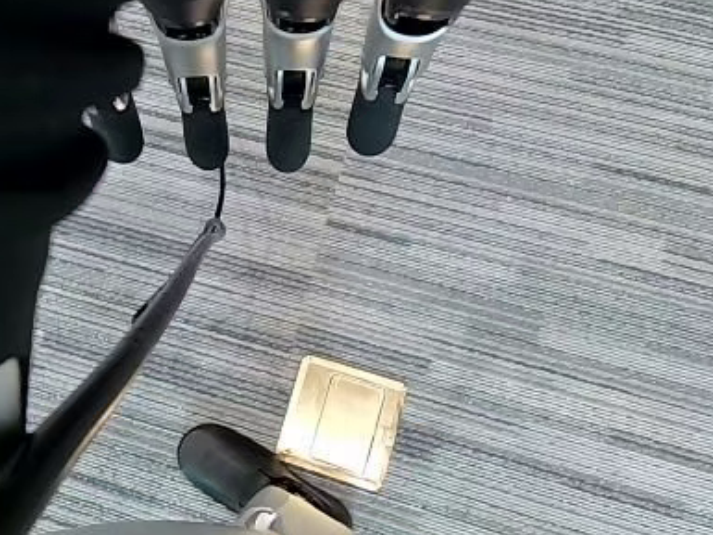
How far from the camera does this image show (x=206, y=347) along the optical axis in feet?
1.888

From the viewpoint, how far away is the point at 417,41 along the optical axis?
5.48 inches

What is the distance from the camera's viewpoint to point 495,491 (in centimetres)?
58.1

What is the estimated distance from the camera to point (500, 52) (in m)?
0.671

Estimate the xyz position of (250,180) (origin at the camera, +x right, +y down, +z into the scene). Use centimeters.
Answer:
(-11.2, -9.3, 61.7)

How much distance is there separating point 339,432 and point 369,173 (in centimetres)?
26.9

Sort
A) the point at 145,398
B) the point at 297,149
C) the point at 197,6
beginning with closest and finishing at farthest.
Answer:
the point at 197,6
the point at 297,149
the point at 145,398

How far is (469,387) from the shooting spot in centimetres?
59.7

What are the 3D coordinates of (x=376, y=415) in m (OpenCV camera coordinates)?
(0.019, 0.146, 0.580)

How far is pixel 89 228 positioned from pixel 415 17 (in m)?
0.547

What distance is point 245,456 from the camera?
0.535m

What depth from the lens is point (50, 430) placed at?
80 millimetres

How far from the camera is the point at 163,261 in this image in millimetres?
589

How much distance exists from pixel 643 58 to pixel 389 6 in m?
0.640

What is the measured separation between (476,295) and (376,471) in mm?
200

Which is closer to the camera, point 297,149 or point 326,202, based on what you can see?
point 297,149

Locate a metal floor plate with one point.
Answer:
(347, 421)

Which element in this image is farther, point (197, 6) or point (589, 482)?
point (589, 482)
